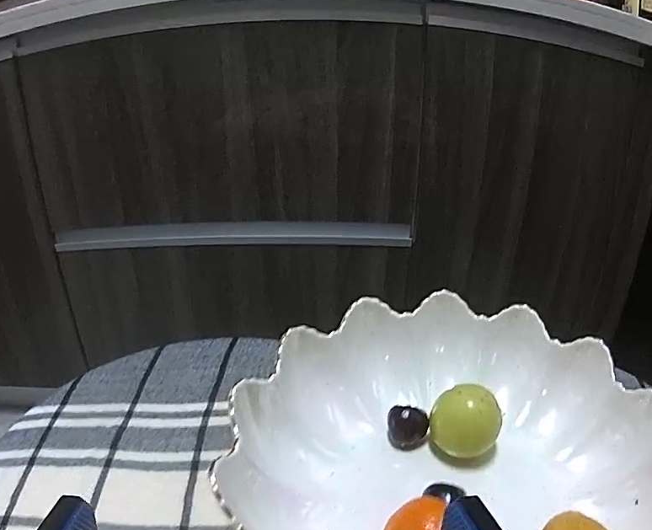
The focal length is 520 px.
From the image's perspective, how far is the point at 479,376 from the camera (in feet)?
1.203

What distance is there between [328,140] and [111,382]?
0.477m

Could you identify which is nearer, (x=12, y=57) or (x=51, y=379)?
(x=12, y=57)

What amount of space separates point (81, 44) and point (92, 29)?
0.090 ft

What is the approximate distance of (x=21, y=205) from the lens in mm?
756

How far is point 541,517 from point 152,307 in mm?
731

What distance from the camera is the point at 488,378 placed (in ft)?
1.196

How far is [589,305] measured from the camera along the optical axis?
862mm

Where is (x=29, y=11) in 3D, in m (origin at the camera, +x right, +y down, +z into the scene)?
(-0.401, -0.389, 0.595)

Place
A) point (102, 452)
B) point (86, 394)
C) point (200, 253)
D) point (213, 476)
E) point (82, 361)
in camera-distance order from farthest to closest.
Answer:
1. point (82, 361)
2. point (200, 253)
3. point (86, 394)
4. point (102, 452)
5. point (213, 476)

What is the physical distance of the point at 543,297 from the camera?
85.6 centimetres

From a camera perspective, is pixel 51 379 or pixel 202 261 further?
pixel 51 379

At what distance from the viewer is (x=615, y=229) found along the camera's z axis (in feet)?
2.596

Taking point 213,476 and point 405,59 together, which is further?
point 405,59

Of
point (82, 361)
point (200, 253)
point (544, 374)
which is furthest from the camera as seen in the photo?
point (82, 361)

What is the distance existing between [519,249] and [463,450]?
57.5 cm

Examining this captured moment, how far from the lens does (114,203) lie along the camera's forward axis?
0.769 metres

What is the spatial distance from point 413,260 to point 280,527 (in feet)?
2.018

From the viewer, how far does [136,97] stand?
693 mm

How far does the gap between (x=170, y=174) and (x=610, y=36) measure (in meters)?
0.704

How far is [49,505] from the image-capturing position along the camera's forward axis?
276 millimetres

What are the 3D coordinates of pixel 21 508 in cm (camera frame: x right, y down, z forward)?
(-20.1, 15.4, 27.1)

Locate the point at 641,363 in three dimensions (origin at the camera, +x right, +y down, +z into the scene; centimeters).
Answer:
(54.0, 13.8, 75.3)
